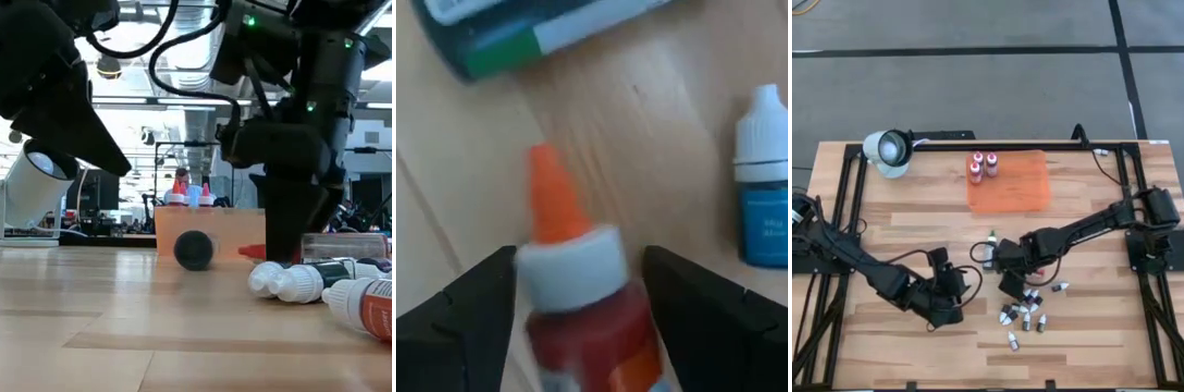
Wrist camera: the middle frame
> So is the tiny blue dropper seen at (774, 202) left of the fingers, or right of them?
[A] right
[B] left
A
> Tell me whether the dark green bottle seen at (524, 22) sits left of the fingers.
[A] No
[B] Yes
B
